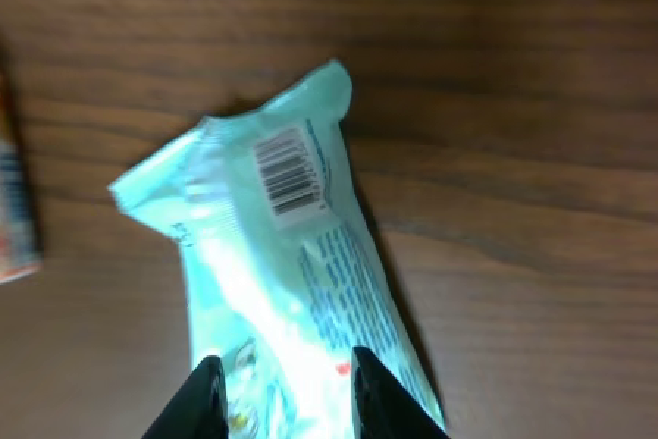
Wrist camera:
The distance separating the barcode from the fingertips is 7.6 cm.
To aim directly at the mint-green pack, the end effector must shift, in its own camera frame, up.
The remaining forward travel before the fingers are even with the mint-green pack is 6.4 cm.
